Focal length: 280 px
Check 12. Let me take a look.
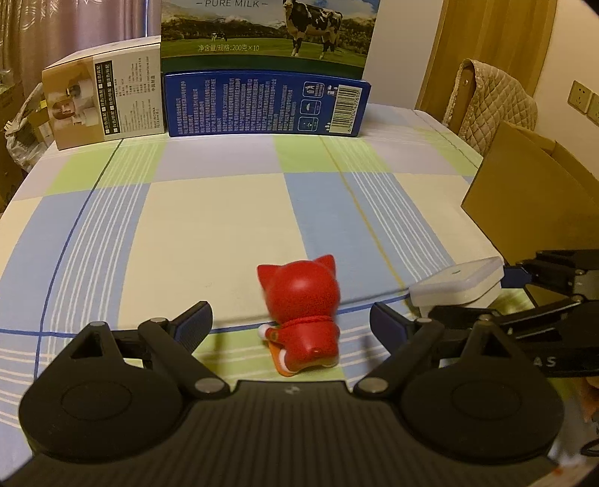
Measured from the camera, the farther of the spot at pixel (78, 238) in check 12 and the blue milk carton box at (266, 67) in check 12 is the blue milk carton box at (266, 67) in check 12.
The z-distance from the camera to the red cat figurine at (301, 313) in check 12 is 14.7 cm.
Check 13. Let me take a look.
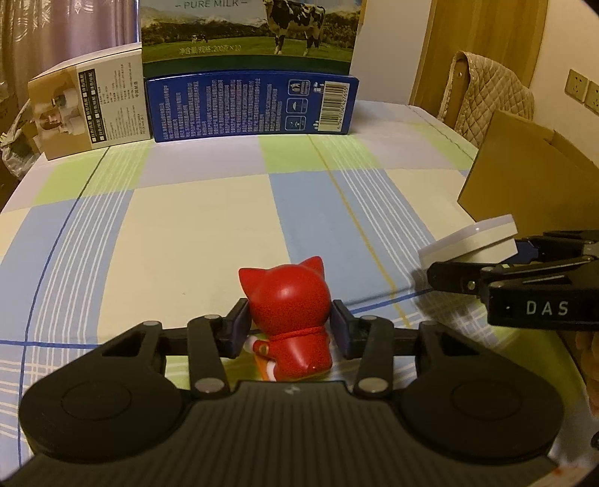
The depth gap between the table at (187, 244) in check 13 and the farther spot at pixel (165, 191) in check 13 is 4.4 cm.
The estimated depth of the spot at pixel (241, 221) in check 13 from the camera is 23.3 cm.
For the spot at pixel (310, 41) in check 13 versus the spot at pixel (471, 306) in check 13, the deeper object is the spot at pixel (310, 41) in check 13.
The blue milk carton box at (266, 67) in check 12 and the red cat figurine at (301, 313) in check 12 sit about 29.3 cm from each other.
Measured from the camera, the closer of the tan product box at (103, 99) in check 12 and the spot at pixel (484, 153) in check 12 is the tan product box at (103, 99) in check 12.
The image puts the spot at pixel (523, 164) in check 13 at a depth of 19.0 cm.
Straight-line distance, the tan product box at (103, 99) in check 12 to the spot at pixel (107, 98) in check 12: 0.6 cm.
